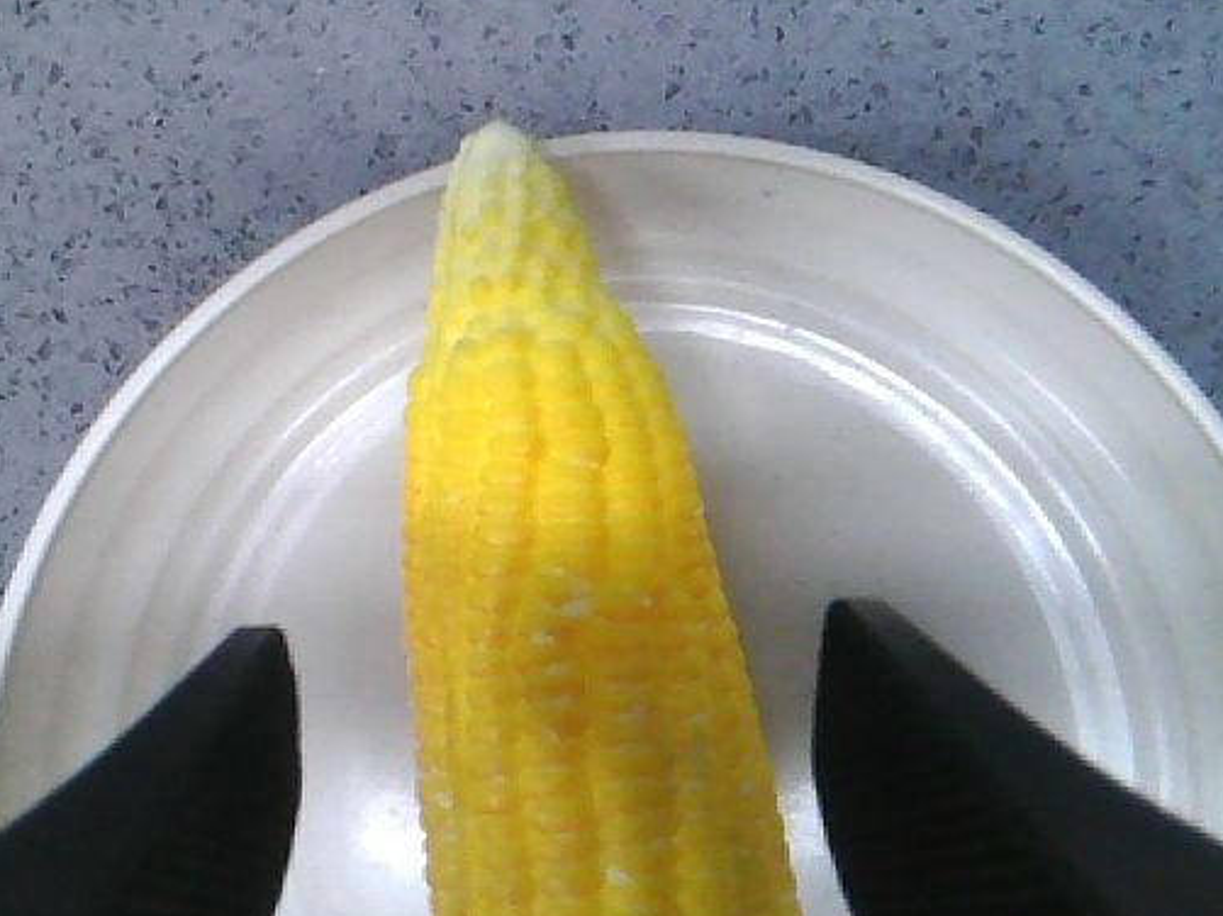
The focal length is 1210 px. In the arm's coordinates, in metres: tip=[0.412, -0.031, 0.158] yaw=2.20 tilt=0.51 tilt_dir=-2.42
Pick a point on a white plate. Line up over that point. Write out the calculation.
White plate: pixel (939, 429)
Where the gripper would land: (562, 666)
Offset right in the picture ≈ 0.060 m
Offset up in the picture ≈ 0.034 m
Picture right, in the arm's axes = (cos(yaw), sin(yaw)) = (cos(2.20), sin(2.20)) = (-0.589, 0.808)
Picture up, in the arm's axes = (-sin(yaw), cos(yaw)) = (-0.808, -0.589)
Move = offset right × picture right + offset up × picture up = 0.060 × (-0.589, 0.808) + 0.034 × (-0.808, -0.589) = (-0.063, 0.028) m
Goal = tip + move = (0.412, -0.031) + (-0.063, 0.028) = (0.349, -0.003) m
Distance to move = √((-0.063)² + 0.028²) = 0.069 m
Already lined up (within 0.02 m)? 0.069 ≥ 0.02, so no
